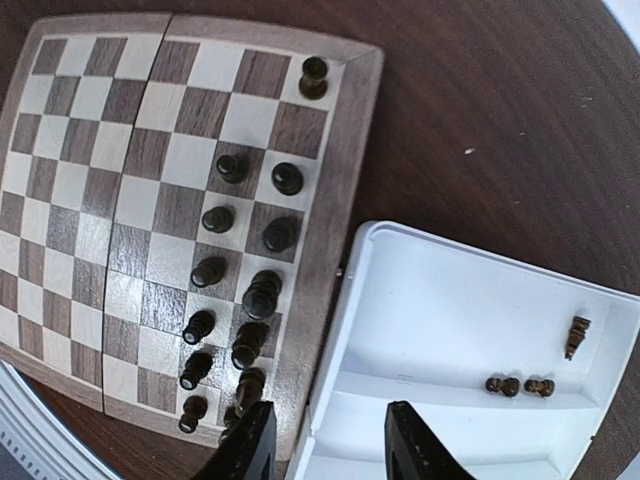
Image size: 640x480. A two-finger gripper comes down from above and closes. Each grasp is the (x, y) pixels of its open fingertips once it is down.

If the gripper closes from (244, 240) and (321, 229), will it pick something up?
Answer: No

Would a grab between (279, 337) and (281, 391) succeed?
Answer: No

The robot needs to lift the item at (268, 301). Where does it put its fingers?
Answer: [[232, 275], [296, 305]]

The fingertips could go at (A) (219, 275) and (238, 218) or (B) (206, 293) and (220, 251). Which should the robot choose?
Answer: B

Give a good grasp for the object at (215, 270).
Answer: [[194, 244], [227, 297]]

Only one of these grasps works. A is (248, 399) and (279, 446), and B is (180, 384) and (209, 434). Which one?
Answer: B

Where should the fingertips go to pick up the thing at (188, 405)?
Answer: [[189, 390], [200, 429]]

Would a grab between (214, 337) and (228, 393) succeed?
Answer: No

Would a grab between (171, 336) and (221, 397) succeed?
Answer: Yes

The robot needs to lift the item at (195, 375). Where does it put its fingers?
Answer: [[195, 344], [200, 389]]

